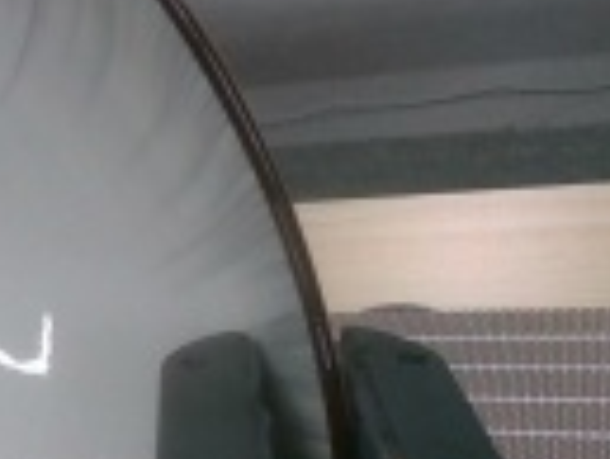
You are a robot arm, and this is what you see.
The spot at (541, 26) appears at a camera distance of 189.5 centimeters.
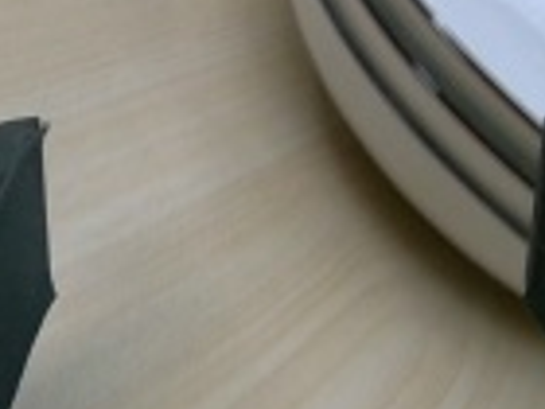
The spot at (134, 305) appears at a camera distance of 15.0 centimeters.
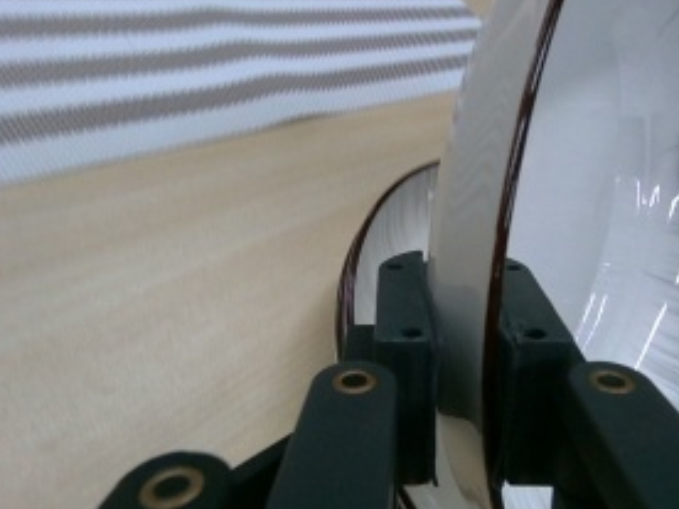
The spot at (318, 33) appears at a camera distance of 28.6 centimeters.
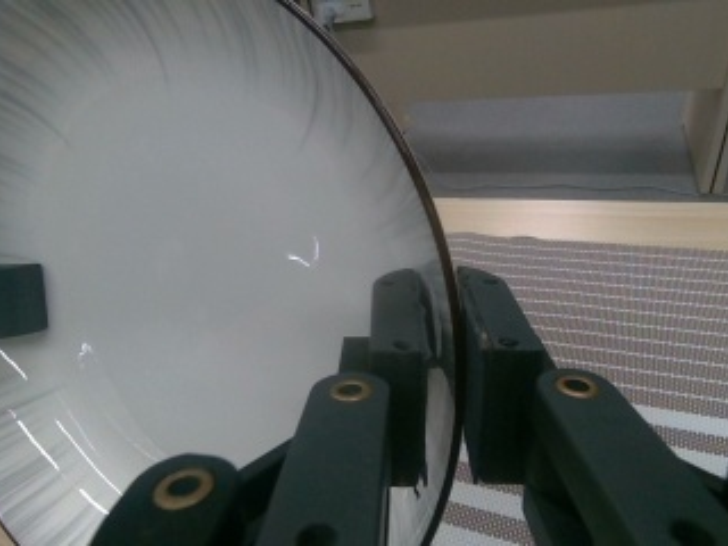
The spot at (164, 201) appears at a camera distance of 15.0 centimeters.
